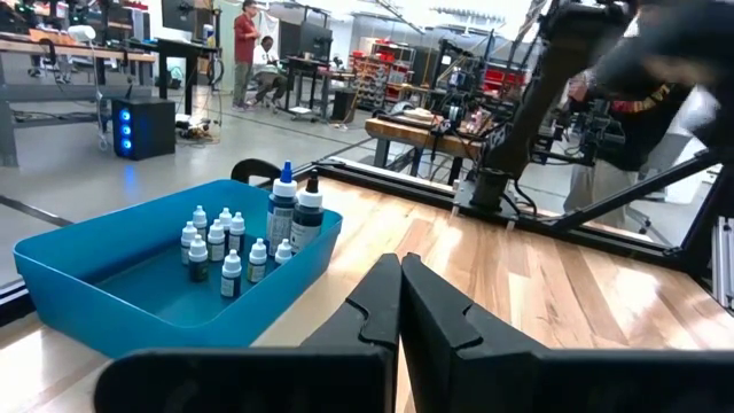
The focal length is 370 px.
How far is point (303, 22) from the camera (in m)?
4.318
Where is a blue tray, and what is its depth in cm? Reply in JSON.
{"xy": [93, 252], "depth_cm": 35.7}
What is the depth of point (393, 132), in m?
1.778
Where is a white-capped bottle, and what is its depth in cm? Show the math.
Position in the image: (233, 267)
Opposite edges: (230, 297), (232, 249)
Apparent span = sqrt((232 - 230)^2 + (297 - 249)^2) = 48 px
Actual span: about 4.9 cm
Depth = focal length * actual span / apparent span = 370 * 4.9 / 48 = 37.8 cm
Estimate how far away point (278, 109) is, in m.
4.742
